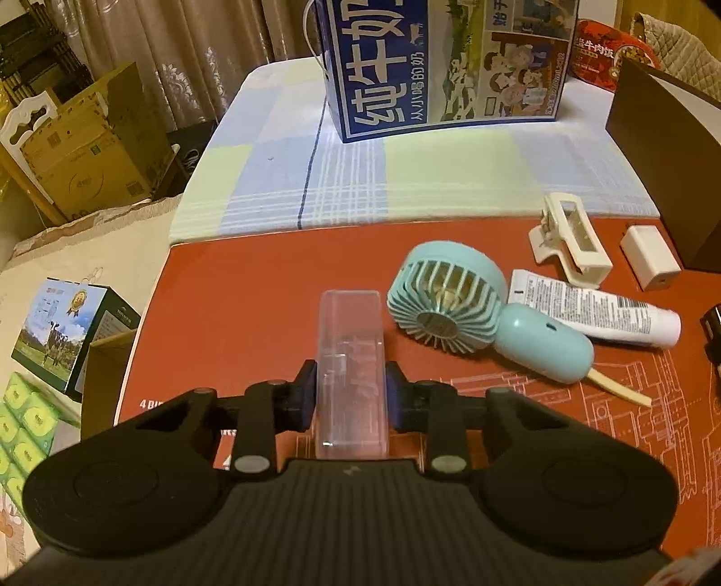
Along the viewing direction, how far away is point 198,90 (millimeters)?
1247 millimeters, roughly.
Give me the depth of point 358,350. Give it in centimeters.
Approximately 13.9 centimeters.
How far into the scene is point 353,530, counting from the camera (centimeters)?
Estimated at 4.4 centimeters.
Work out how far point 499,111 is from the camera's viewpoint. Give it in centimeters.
Looks like 31.9 centimeters.
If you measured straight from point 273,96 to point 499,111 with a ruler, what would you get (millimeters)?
Roughly 309 millimeters in a straight line.
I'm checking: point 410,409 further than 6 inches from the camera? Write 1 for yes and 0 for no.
0
